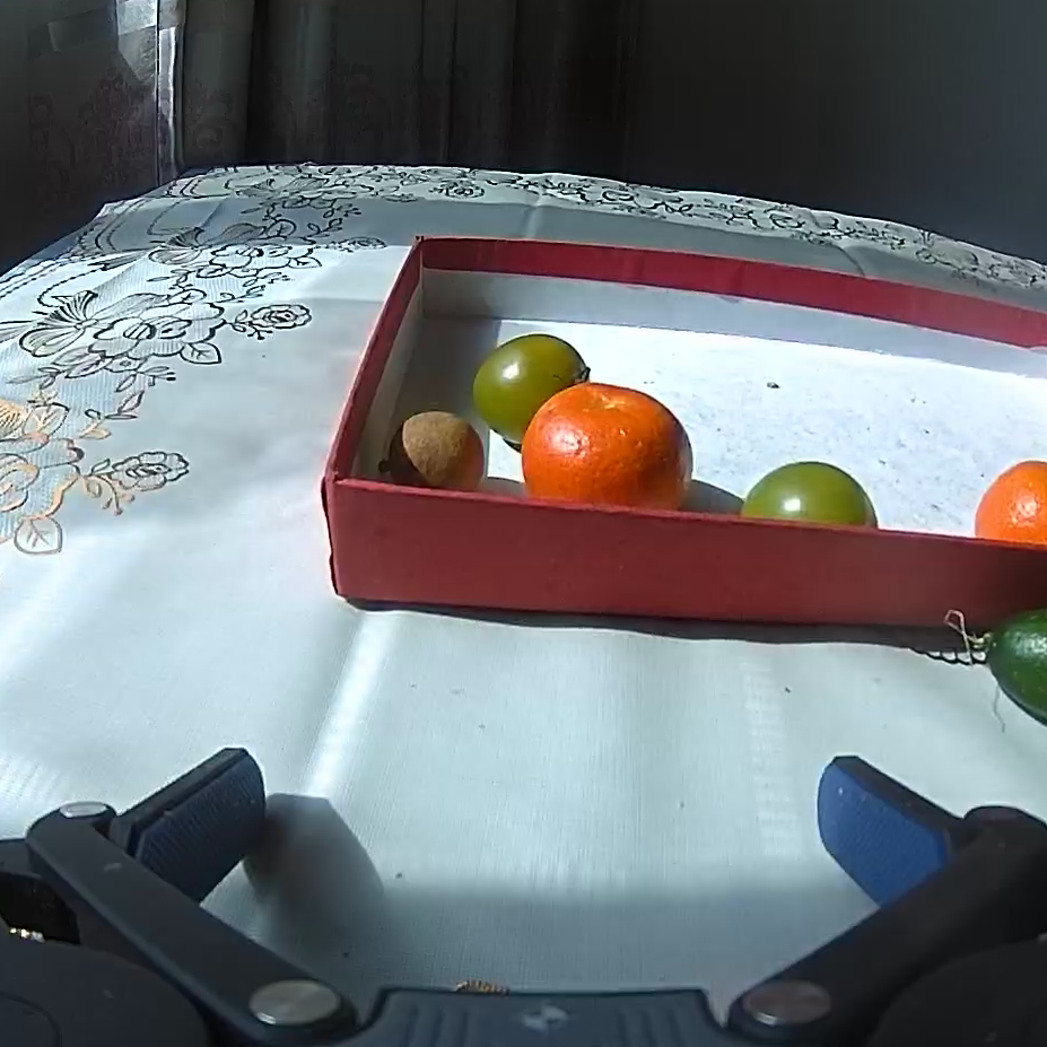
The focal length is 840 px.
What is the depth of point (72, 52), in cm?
53.3
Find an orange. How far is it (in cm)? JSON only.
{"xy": [599, 445], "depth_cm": 20.1}
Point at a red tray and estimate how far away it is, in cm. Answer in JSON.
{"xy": [498, 548], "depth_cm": 18.4}
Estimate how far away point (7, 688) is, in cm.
16.1
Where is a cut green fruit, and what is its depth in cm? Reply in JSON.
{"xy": [800, 491], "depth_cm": 19.3}
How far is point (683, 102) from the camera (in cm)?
116.1
